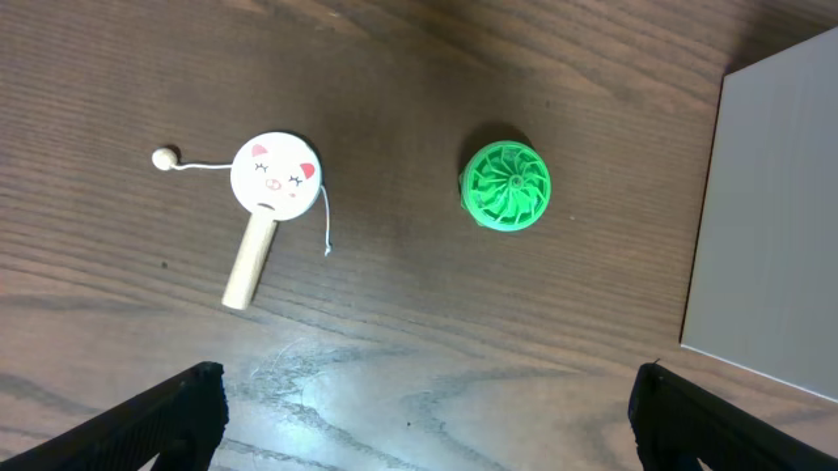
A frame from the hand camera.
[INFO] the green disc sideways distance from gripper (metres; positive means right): 0.05
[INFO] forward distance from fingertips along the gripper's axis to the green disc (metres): 0.16
